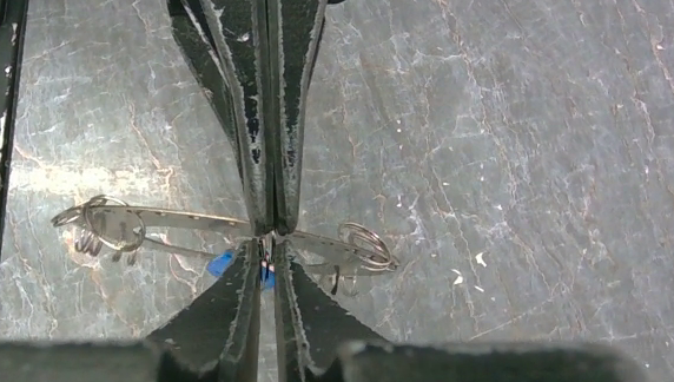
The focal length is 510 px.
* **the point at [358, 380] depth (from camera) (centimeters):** 3.4
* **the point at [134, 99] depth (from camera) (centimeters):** 36.5
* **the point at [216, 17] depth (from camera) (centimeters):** 11.4
